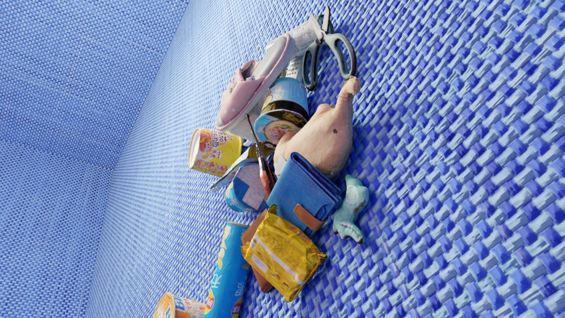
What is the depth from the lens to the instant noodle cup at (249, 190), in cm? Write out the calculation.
Edges: (247, 164), (247, 211)
Actual size across the line of sight ~ 9.9 cm
Size in the image = 211 - 164 = 47 px
Focal length ~ 410 px
Depth = focal length * actual size / size in the image = 410 * 9.9 / 47 = 86.4 cm
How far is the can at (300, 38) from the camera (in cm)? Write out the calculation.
Edges: (265, 49), (319, 15)
Actual size across the line of sight ~ 13.4 cm
Size in the image = sqrt((319 - 265)**2 + (49 - 15)**2) = 64 px
Depth = focal length * actual size / size in the image = 410 * 13.4 / 64 = 85.8 cm
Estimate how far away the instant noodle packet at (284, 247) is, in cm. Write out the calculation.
Edges: (247, 228), (305, 285)
Actual size across the line of sight ~ 13.1 cm
Size in the image = sqrt((305 - 247)**2 + (285 - 228)**2) = 81 px
Depth = focal length * actual size / size in the image = 410 * 13.1 / 81 = 66.3 cm
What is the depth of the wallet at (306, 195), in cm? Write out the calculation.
Edges: (280, 174), (331, 215)
Actual size across the line of sight ~ 10.5 cm
Size in the image = sqrt((331 - 280)**2 + (215 - 174)**2) = 65 px
Depth = focal length * actual size / size in the image = 410 * 10.5 / 65 = 66.2 cm
